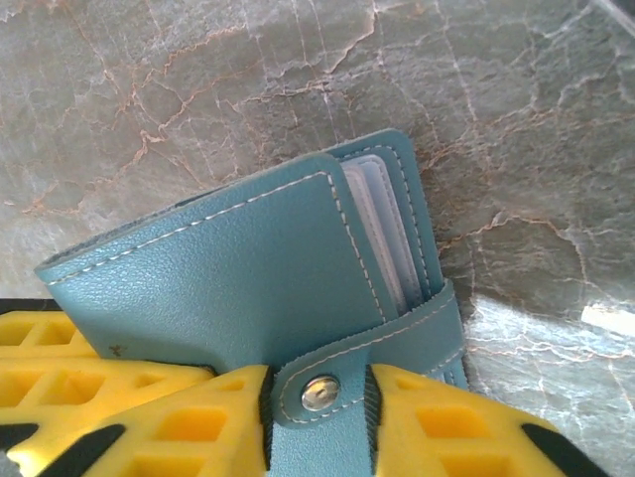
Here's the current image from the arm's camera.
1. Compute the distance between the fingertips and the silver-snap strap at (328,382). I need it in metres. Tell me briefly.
Distance from the fingertips to the silver-snap strap: 0.004 metres.
